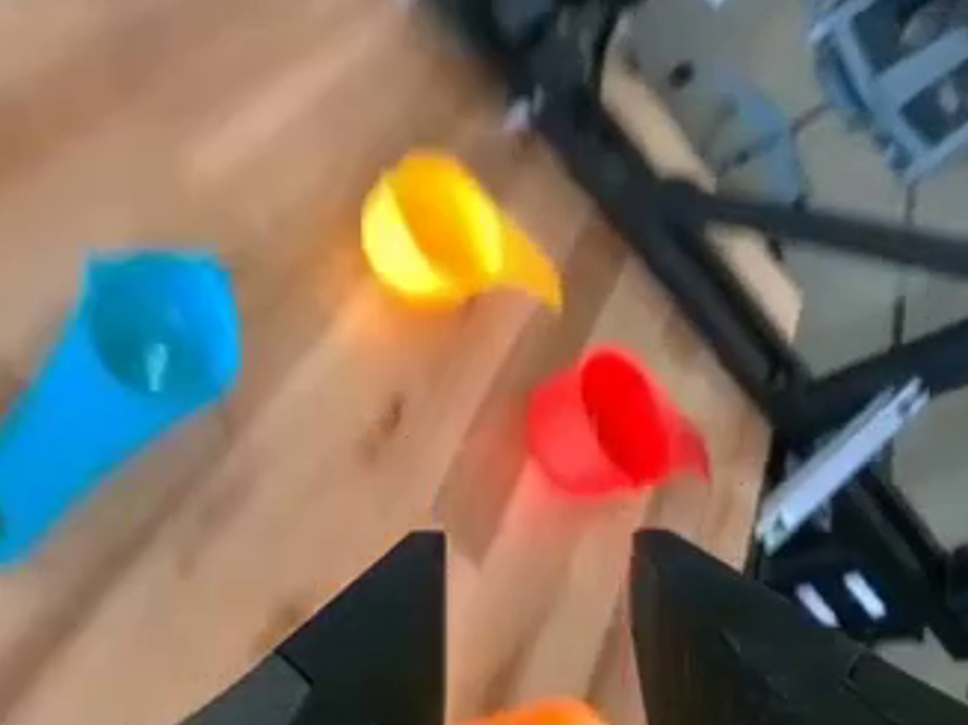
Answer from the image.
how far sideways is the teal-blue cup at 87,403 from the tool tip

Left 141 mm.

How far does the arm still need to advance before the fingertips are even with the teal-blue cup at 87,403?

217 mm.

